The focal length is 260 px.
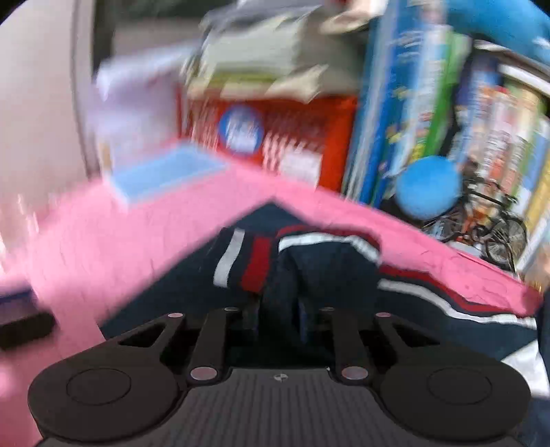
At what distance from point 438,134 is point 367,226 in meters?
0.13

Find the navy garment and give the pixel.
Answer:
[319,275]

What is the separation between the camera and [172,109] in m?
0.43

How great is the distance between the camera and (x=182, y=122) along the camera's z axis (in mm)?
443

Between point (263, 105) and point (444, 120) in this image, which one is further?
point (263, 105)

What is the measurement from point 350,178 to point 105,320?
0.945 feet

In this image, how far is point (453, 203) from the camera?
0.22 m

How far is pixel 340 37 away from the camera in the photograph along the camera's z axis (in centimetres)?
21.8

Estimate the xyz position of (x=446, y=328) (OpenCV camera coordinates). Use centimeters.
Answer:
(10.9, 6.1, 13.5)

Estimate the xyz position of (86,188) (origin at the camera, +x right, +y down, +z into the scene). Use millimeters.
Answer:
(-276, -68, 283)

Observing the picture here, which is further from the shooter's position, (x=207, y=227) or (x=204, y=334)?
(x=207, y=227)

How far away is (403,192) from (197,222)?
0.714 ft

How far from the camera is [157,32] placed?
0.33 metres

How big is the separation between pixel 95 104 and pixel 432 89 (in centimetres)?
49.1

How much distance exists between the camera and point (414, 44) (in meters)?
0.18

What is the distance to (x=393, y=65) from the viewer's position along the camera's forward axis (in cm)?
20.8

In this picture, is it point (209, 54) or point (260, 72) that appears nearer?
point (260, 72)

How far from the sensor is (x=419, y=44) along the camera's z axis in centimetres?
18.1
